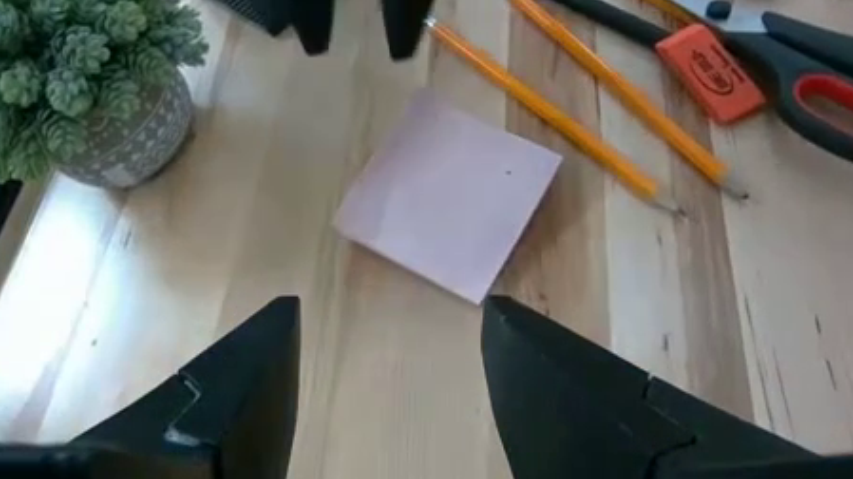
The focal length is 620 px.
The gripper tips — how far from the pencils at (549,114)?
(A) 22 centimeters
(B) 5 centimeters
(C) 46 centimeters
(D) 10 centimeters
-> A
